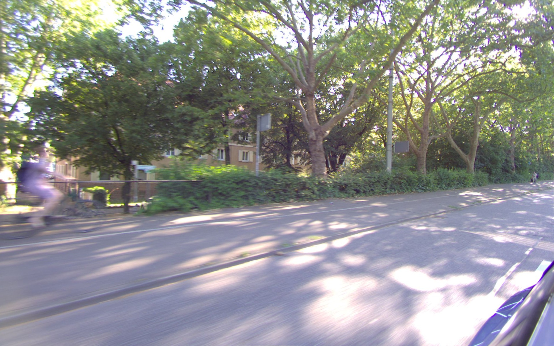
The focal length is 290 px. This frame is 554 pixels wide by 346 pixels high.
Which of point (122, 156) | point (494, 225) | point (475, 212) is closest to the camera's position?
point (494, 225)

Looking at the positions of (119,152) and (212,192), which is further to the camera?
(119,152)

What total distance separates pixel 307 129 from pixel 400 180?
7536mm

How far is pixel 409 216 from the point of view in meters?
9.66

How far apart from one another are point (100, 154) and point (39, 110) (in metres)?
3.89

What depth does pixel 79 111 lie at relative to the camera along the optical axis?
60.0 ft

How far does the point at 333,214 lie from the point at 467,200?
9178 mm

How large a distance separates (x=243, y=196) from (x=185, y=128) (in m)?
9.90

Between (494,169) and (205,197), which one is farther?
(494,169)

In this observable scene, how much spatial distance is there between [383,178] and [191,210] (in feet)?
39.8

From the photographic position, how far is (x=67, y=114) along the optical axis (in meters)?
17.1

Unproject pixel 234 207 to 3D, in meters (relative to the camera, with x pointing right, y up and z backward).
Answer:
(-1.37, -1.28, -10.05)

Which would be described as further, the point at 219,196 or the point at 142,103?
the point at 142,103

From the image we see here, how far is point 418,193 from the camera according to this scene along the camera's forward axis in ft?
58.4

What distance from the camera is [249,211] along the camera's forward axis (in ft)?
31.3

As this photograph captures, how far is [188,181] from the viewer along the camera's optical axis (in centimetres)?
966

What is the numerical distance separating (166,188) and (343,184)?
9384 mm

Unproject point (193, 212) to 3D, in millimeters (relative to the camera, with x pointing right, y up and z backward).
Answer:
(-2456, -1266, -8827)

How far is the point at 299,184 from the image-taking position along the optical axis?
1344cm

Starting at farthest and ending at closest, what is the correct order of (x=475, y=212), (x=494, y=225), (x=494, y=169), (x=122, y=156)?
(x=494, y=169) > (x=122, y=156) > (x=475, y=212) > (x=494, y=225)

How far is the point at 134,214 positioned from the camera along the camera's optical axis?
8.30 meters

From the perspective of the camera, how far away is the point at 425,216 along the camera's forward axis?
10152mm

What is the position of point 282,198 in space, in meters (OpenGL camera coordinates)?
(0.41, -1.22, -12.41)
